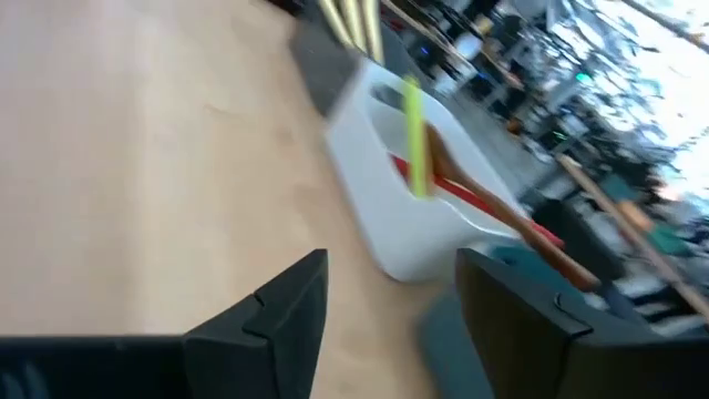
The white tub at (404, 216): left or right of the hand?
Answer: right
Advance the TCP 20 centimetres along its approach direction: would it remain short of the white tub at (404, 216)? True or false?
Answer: false
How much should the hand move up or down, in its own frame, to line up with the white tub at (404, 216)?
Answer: down 4.6 centimetres
